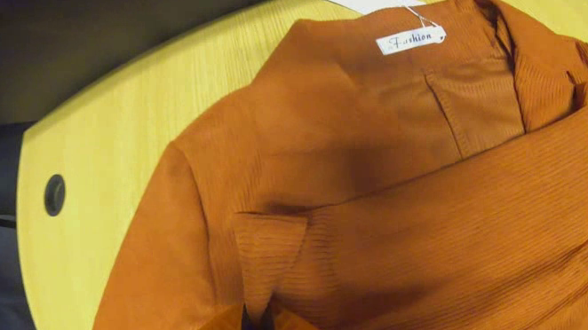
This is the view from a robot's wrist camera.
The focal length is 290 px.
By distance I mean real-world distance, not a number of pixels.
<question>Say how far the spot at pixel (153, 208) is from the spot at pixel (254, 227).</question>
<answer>Looks like 95 mm.</answer>
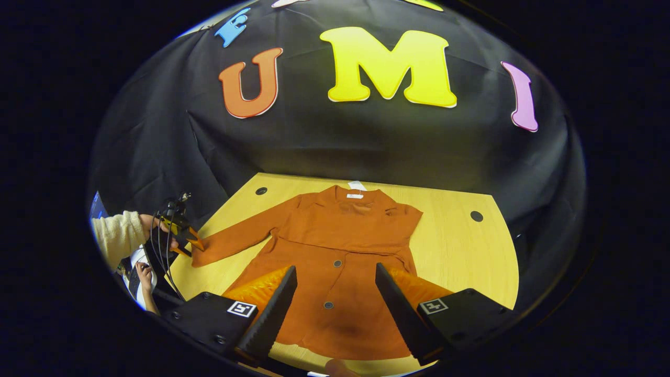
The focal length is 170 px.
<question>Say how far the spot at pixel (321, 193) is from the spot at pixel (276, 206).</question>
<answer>Looks like 175 mm.</answer>
